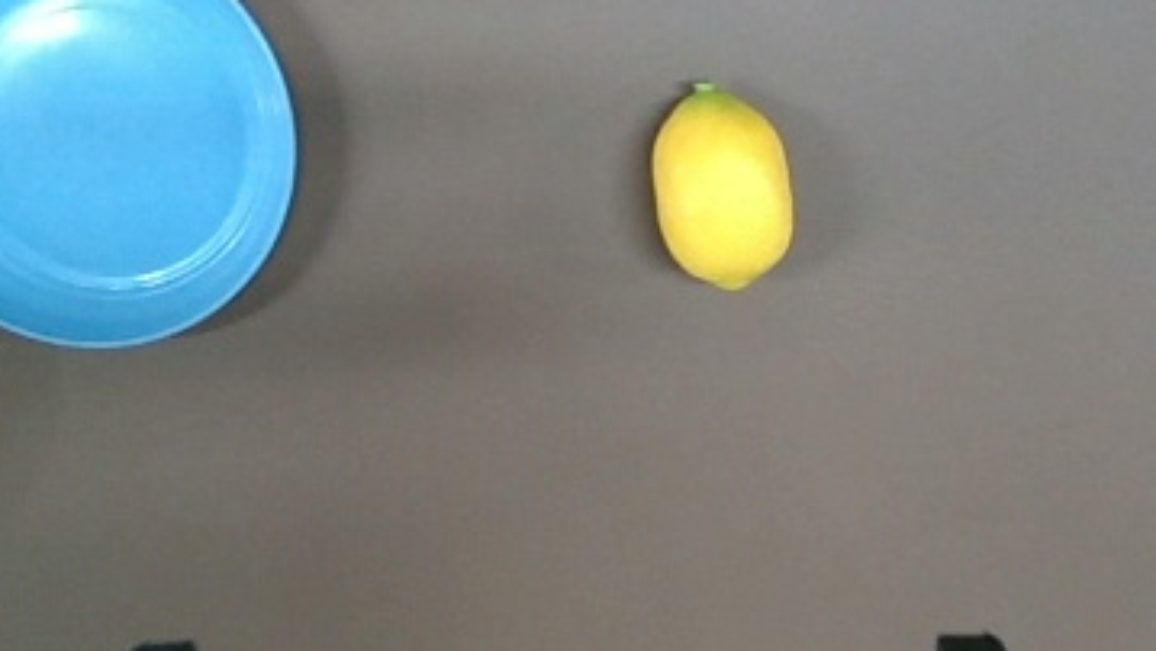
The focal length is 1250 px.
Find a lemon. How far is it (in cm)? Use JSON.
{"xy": [722, 172], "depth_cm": 53.1}
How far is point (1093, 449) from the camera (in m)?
0.619
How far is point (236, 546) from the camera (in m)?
0.637
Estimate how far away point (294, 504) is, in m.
0.632
